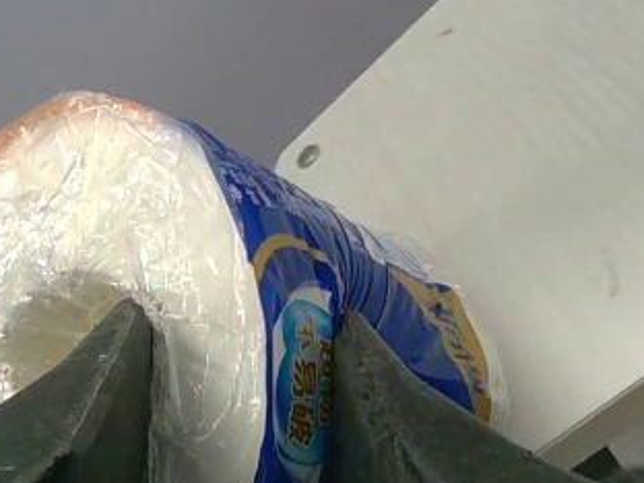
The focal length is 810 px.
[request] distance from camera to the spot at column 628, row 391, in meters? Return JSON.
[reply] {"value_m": 0.207}
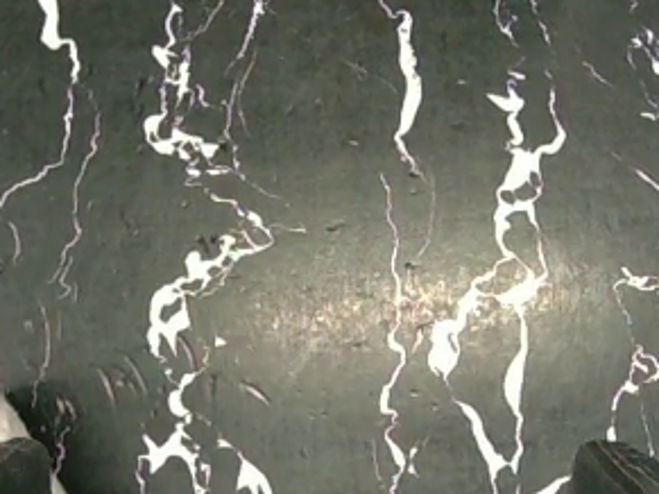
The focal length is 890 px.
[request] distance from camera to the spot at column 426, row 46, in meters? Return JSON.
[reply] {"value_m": 0.349}
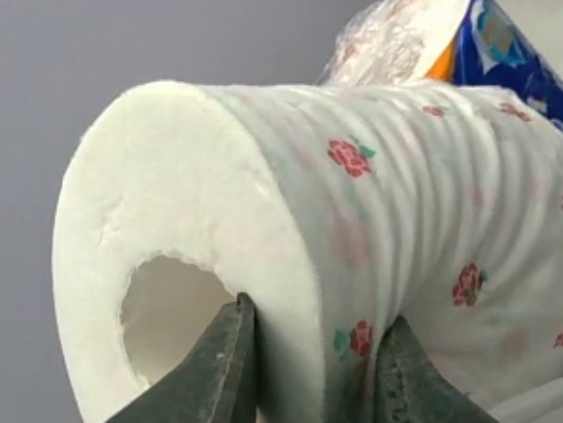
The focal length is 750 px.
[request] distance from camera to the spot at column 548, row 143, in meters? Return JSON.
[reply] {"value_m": 0.187}
